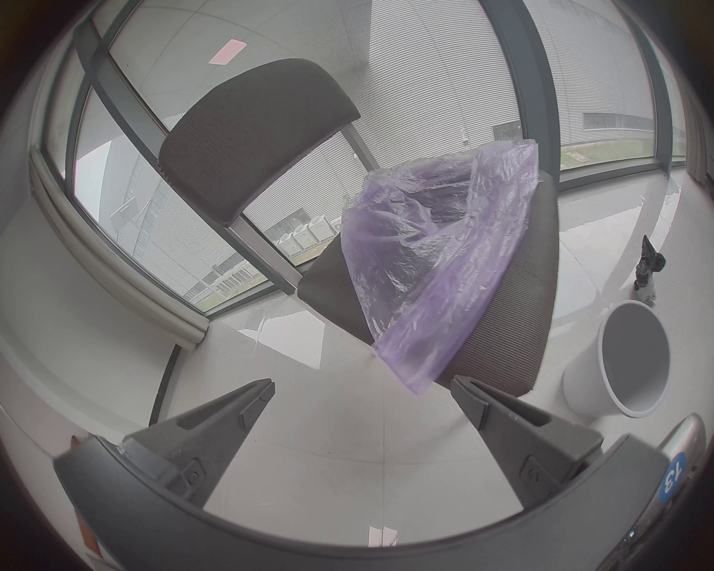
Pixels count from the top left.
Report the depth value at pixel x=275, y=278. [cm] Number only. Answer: 106.7
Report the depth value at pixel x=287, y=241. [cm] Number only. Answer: 107.8
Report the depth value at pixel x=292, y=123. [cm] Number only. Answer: 26.8
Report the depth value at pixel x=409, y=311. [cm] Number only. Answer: 15.2
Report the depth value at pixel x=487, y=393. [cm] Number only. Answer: 6.6
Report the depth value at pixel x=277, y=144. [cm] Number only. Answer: 26.4
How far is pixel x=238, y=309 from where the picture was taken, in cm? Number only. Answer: 143.8
